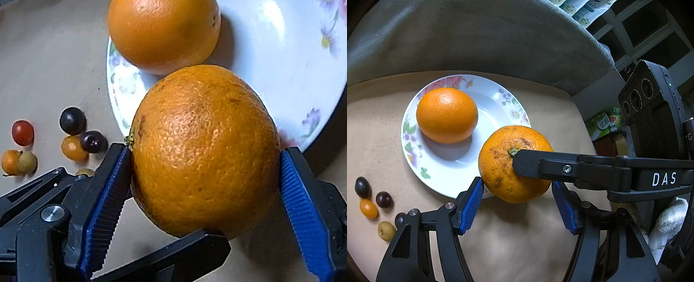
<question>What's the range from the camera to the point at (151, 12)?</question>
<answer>Roughly 16.4cm from the viewpoint.</answer>
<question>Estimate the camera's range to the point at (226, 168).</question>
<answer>The point at (226, 168) sits about 10.3cm away.</answer>
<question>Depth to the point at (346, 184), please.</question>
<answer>Its depth is about 15.4cm.</answer>
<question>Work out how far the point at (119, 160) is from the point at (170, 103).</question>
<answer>It's about 2.7cm.</answer>
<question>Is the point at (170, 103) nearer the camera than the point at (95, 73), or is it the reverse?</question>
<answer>I'd say the point at (170, 103).</answer>
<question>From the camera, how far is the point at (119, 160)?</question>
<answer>11.2cm, roughly.</answer>
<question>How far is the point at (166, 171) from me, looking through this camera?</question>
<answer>The point at (166, 171) sits about 10.8cm away.</answer>
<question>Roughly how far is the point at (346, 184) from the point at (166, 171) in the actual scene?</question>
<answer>Looks like 10.6cm.</answer>
